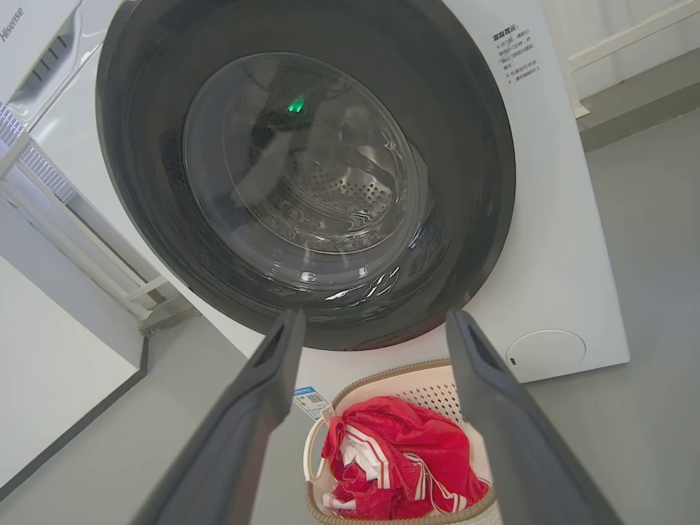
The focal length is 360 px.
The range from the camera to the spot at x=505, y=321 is 470mm.
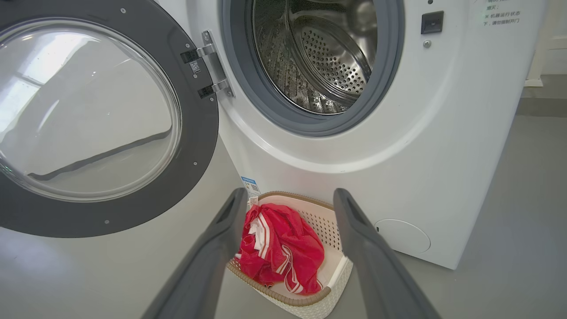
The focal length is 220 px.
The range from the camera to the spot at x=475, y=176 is 276mm.
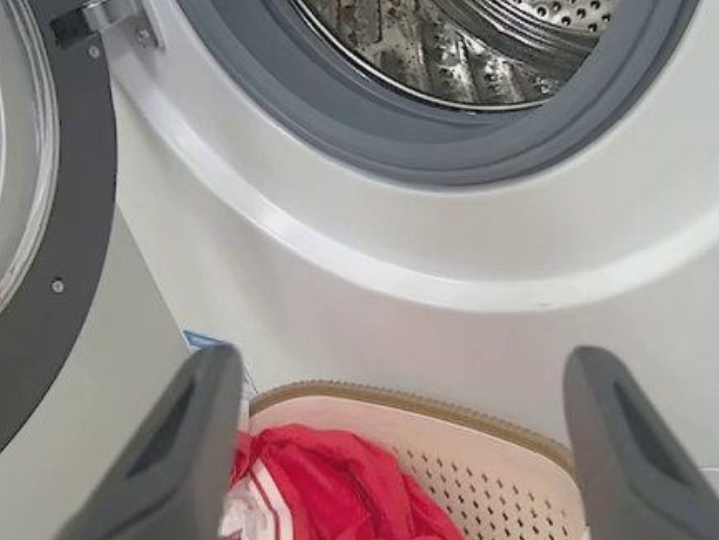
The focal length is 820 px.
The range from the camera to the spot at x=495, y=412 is 526mm.
